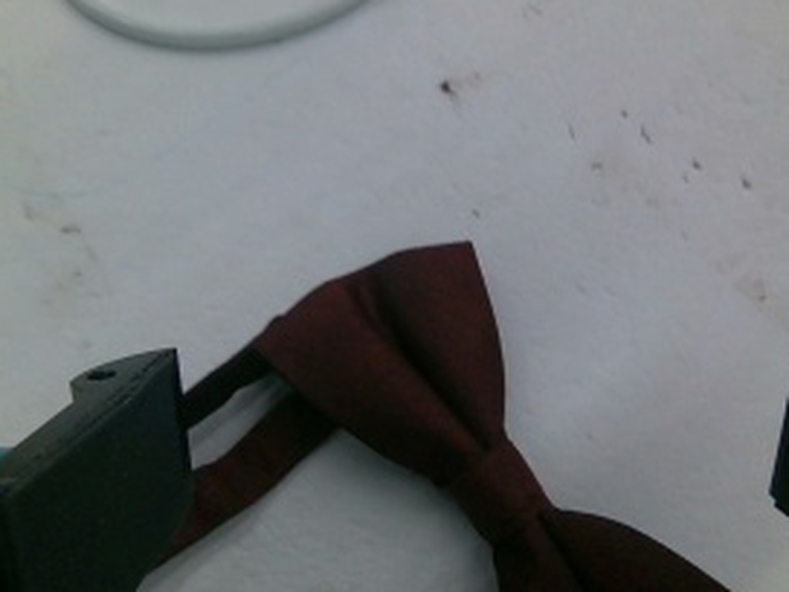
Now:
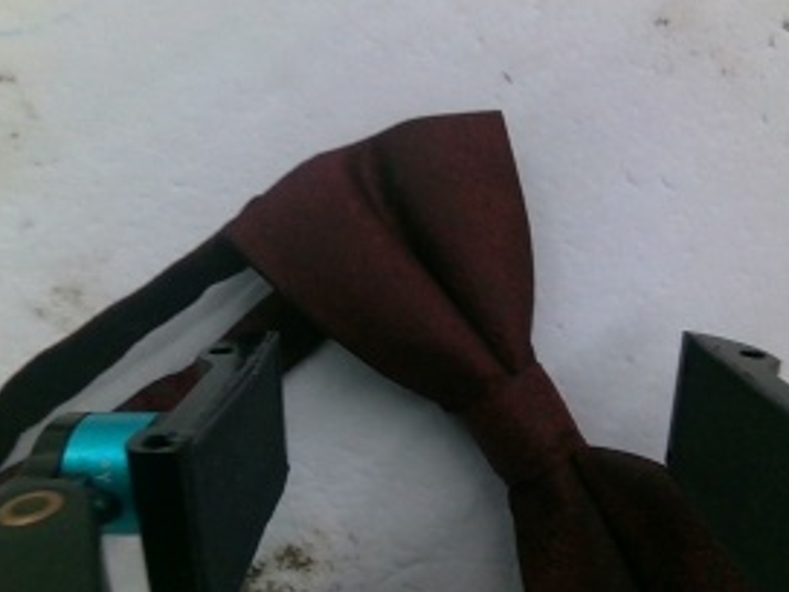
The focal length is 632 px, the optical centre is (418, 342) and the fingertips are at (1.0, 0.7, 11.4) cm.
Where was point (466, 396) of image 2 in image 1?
[451, 470]
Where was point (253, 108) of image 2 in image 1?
[273, 246]
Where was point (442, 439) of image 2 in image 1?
[435, 511]
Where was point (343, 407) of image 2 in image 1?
[352, 487]
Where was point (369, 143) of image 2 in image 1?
[367, 271]
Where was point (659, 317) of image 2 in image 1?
[612, 401]
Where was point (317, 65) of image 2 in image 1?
[324, 210]
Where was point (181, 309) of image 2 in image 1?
[213, 409]
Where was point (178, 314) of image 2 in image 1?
[211, 414]
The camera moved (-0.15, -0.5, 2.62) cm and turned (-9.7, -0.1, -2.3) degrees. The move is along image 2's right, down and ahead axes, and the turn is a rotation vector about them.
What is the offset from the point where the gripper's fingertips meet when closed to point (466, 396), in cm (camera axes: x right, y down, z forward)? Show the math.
Same point in image 1: (451, 470)
Lens distortion: small
With the camera's turn undone = (451, 470) rotated by (9.7, 0.1, 2.3) degrees = (449, 363)
Shift in y = 363 - 396 = -33 px
Pixels from centre = 363 - 342 = 21 px
Depth = (focal length * move down - pixels from centre * move ahead) / shift = (632 * (-0.5) - 21 * 2.62) / (-33) = (-316 - 55.02) / (-33) = -371.02 / (-33) = 11.2 cm
Right of the camera = (x - centre x) * depth / focal length = (466 - 418) * 11.2 / 632 = 0.9 cm
Down from the camera = (y - centre y) * depth / focal length = (396 - 342) * 11.2 / 632 = 1.0 cm
Offset = (right, down, depth) - fingertips = (0.9, 1.0, 11.2) - (1.0, 0.7, 11.4) = (-0.1, 0.3, -0.2) cm
Between the fingers? yes
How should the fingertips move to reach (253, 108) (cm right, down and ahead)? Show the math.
Same point in image 1: (273, 246)
Lens distortion: small
With the camera's turn undone = (273, 246) rotated by (9.7, 0.1, 2.3) degrees = (274, 127)
Shift in x = 274 - 253 = 21 px
Pixels from centre = 274 - 418 = -144 px
Depth = (focal length * move right - pixels from centre * move ahead) / shift = (632 * (-0.15) - (-144) * 2.62) / 21 = (-94.8 - (-377.28)) / 21 = 282.48 / 21 = 13.5 cm
Right of the camera = (x - centre x) * depth / focal length = (253 - 418) * 13.5 / 632 = -3.5 cm
Down from the camera = (y - centre y) * depth / focal length = (108 - 342) * 13.5 / 632 = -5.0 cm
Offset = (right, down, depth) - fingertips = (-3.5, -5.0, 13.5) - (1.0, 0.7, 11.4) = (-4.5, -5.7, 2.1) cm
Between the fingers? no
